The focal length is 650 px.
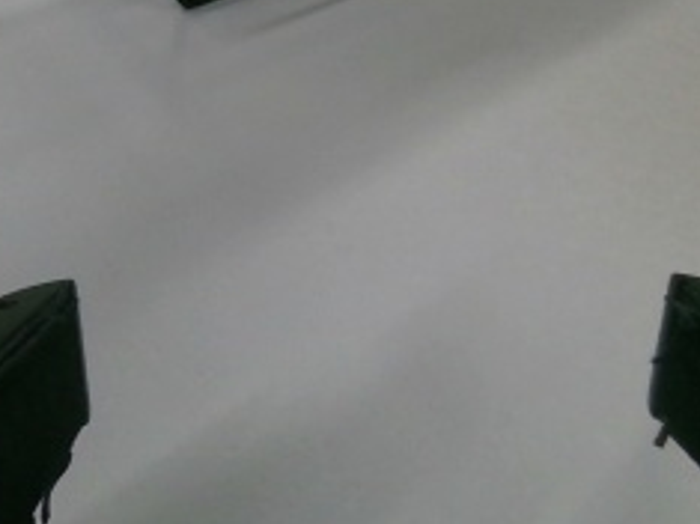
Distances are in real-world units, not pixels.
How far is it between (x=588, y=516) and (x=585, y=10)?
0.645 ft

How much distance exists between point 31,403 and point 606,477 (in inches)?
4.61

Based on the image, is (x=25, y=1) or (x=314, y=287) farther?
(x=25, y=1)

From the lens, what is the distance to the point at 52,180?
172mm

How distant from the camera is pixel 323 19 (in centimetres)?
23.4

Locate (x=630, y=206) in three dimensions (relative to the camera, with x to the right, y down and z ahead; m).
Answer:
(0.080, -0.016, 0.192)

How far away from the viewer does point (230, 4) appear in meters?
0.232

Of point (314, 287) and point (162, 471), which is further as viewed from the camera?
point (314, 287)

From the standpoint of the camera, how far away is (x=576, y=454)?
0.143 m

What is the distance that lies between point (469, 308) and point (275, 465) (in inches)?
2.46

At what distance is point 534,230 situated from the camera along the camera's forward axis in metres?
0.182

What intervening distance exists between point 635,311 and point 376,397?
0.073 metres

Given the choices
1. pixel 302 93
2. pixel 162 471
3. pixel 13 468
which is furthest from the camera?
pixel 302 93

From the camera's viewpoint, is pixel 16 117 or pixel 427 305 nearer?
pixel 427 305

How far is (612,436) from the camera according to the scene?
0.147 meters

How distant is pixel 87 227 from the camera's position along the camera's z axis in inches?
6.46

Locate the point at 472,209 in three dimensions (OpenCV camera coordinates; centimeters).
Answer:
(3.4, -1.4, 18.4)

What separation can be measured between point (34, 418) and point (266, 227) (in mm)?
101

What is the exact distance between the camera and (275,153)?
0.619ft

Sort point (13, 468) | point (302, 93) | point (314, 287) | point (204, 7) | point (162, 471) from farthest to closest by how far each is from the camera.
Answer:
point (204, 7) → point (302, 93) → point (314, 287) → point (162, 471) → point (13, 468)

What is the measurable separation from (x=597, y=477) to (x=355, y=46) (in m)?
0.156

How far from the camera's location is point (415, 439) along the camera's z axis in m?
0.140

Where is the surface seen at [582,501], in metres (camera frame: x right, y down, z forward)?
(0.048, 0.050, 0.137)
